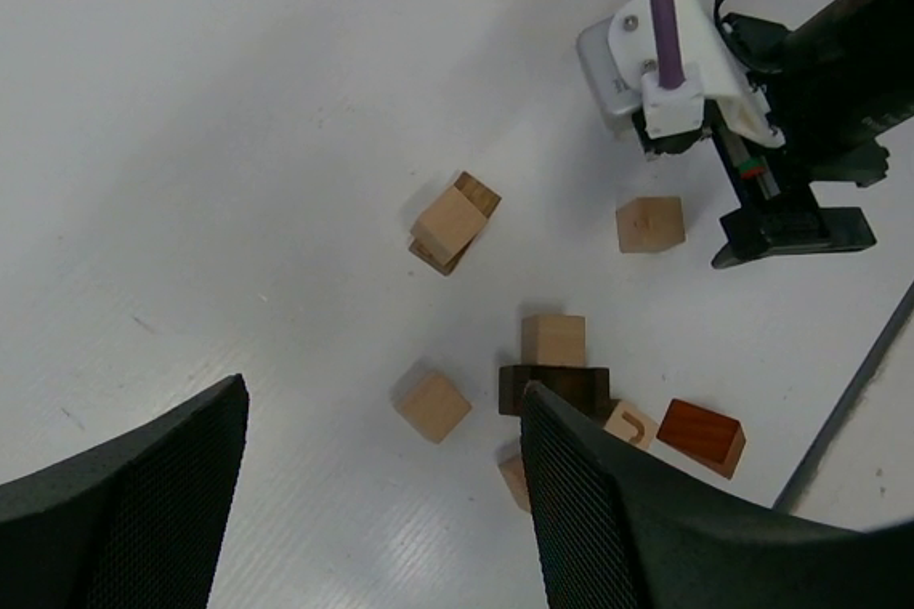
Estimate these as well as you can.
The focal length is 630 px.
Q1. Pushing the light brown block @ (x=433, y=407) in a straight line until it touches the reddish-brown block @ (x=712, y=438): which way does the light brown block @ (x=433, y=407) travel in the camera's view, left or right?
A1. right

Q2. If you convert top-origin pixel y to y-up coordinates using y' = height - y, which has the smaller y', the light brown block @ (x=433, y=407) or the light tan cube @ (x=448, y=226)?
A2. the light brown block

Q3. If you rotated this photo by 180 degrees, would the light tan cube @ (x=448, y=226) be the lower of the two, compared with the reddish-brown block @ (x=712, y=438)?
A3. yes

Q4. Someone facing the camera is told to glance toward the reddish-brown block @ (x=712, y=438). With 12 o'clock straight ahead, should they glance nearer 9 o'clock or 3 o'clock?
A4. 9 o'clock

